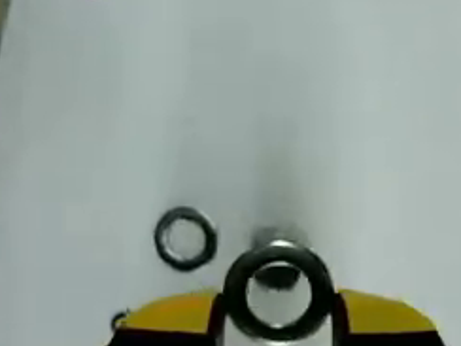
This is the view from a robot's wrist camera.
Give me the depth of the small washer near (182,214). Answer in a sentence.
From the lens, the small washer near (182,214) is about 21.1 cm away.
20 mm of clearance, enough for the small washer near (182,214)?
No.
